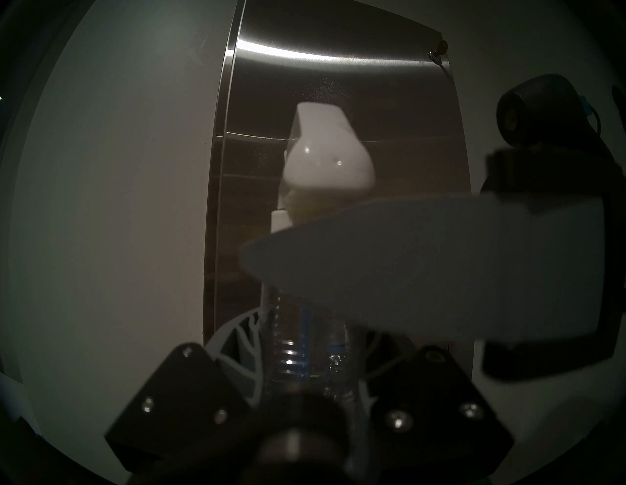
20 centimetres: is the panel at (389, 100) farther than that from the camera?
Yes
